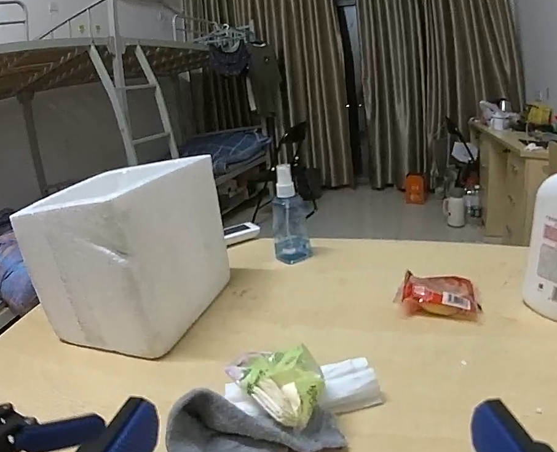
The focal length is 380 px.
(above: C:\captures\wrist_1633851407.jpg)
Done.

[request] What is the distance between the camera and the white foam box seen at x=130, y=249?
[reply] 11.8 inches.
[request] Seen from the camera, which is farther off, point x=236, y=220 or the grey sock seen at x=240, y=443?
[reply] Point x=236, y=220.
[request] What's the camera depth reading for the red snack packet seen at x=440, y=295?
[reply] 12.9 inches.
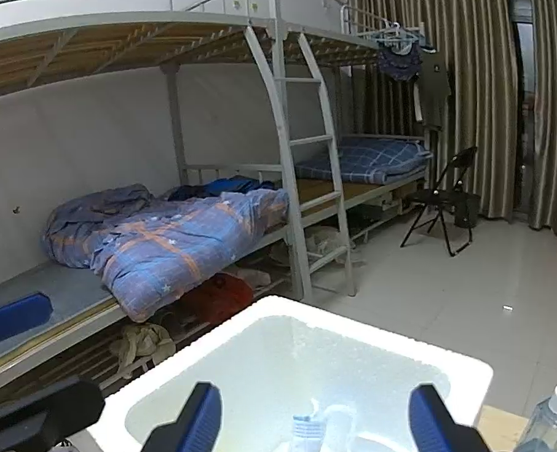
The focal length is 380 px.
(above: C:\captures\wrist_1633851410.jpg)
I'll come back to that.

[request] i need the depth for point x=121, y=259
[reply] 48.4 inches.
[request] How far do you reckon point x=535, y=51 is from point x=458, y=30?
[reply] 28.3 inches.
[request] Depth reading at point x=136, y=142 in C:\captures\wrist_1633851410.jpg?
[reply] 88.1 inches.
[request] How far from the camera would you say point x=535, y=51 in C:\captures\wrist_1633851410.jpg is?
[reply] 94.5 inches.
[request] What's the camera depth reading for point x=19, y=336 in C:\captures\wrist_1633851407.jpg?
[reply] 16.3 inches.
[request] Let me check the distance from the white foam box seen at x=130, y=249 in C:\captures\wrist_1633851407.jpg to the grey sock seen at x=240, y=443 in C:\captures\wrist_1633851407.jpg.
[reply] 7.2 inches.
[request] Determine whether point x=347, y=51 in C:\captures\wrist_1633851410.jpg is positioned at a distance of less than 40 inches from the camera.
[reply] No.
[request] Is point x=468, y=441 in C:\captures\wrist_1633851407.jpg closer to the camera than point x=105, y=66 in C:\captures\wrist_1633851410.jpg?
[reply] Yes.
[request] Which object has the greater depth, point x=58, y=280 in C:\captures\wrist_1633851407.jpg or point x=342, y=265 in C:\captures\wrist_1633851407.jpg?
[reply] Point x=342, y=265 in C:\captures\wrist_1633851407.jpg.
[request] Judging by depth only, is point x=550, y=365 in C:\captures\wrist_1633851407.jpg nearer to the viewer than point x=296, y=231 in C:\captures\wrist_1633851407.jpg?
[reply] Yes.
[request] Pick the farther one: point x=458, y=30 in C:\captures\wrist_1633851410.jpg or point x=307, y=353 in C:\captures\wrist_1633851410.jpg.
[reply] Point x=458, y=30 in C:\captures\wrist_1633851410.jpg.
